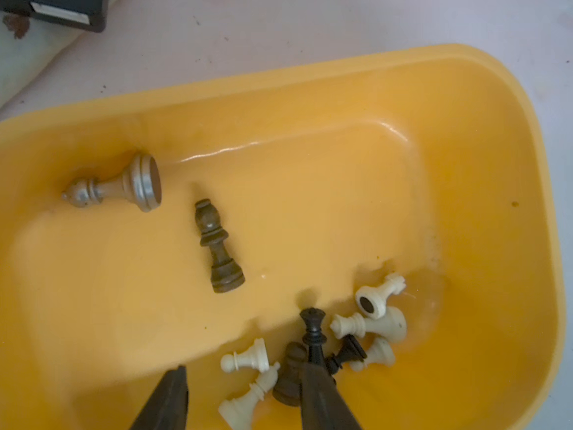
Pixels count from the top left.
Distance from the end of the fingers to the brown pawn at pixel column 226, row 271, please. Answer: 7.2 centimetres
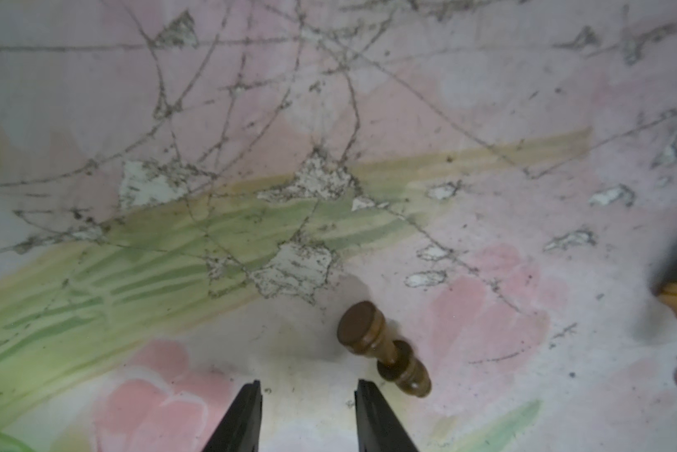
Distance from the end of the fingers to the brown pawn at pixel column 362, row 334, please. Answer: 2.8 centimetres
